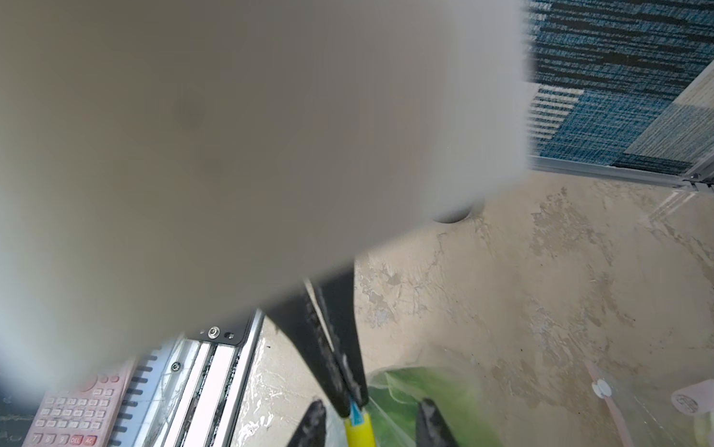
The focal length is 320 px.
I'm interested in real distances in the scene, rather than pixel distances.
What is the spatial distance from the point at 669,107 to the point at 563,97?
17.1 cm

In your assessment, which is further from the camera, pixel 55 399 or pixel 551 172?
pixel 551 172

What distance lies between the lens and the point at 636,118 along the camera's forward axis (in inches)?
20.90

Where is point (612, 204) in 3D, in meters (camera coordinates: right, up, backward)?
(0.425, 0.031, -0.520)

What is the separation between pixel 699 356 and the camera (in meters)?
0.41

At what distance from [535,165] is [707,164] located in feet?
1.07

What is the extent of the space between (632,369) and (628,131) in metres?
0.38

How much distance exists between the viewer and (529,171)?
0.55m

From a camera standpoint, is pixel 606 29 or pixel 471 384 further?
pixel 606 29

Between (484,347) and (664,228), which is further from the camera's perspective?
(664,228)

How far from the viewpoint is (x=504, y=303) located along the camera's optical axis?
0.44 metres

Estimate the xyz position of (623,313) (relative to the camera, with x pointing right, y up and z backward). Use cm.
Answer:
(37.0, -11.6, -43.6)

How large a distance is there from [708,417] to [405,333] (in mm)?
371

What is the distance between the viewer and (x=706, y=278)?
46.5 centimetres

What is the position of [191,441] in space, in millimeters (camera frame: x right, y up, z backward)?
(-175, -215, -357)

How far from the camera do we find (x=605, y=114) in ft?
1.74

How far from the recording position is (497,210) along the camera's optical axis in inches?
19.81

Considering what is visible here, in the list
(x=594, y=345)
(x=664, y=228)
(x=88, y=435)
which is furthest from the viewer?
(x=664, y=228)

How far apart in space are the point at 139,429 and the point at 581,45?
716 mm

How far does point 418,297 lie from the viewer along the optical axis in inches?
17.12

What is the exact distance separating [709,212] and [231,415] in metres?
0.78

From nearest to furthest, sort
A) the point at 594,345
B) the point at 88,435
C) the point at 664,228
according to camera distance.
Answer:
the point at 88,435
the point at 594,345
the point at 664,228

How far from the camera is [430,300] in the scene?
1.423 ft
